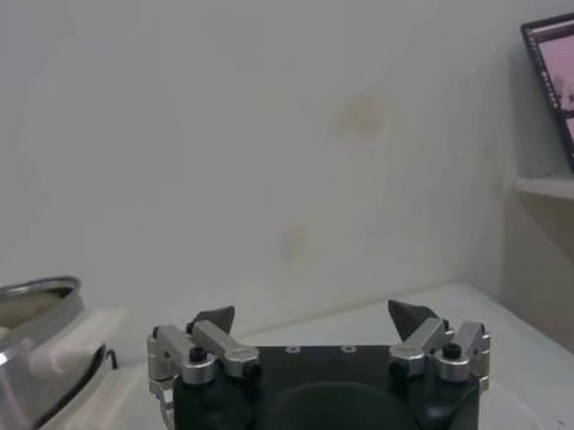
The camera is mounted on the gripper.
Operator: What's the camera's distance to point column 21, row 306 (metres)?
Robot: 0.455 m
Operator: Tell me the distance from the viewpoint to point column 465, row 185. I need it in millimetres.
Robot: 674 mm
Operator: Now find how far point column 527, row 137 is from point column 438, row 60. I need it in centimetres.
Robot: 21.3 cm
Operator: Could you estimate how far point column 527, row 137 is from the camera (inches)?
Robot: 26.4 in
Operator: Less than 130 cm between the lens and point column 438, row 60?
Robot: yes
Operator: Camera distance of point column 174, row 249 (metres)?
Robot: 0.651 m
